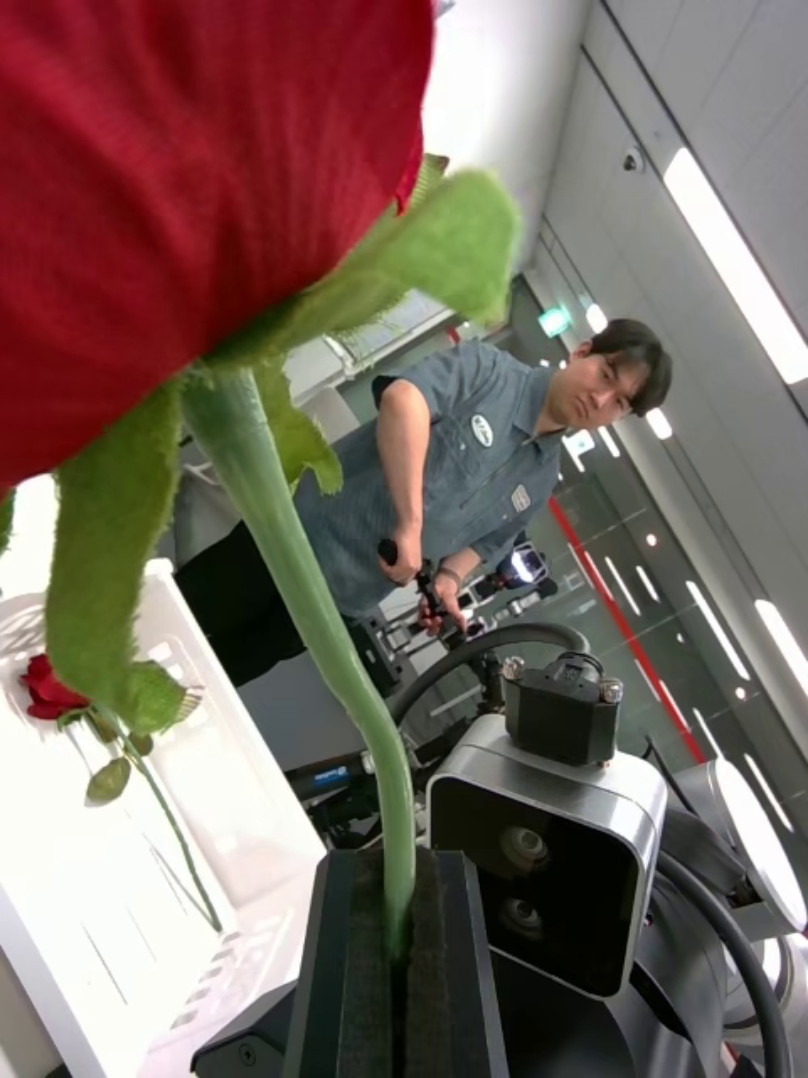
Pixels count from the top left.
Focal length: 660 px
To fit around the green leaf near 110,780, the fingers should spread 29 mm.
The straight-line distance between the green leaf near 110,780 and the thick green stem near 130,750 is 52 mm.
